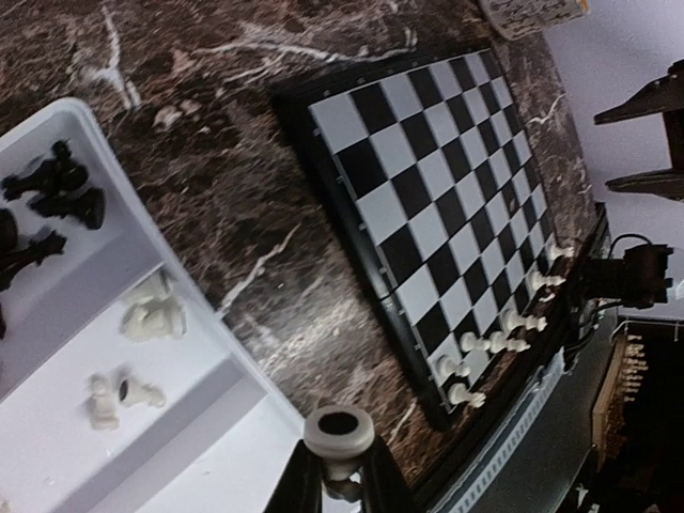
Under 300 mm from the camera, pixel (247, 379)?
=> yep
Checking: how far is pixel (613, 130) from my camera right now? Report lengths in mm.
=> 503 mm
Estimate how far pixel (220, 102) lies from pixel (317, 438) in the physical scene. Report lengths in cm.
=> 18.1 cm
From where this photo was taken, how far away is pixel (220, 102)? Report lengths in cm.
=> 18.9 cm
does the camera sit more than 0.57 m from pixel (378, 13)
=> nope
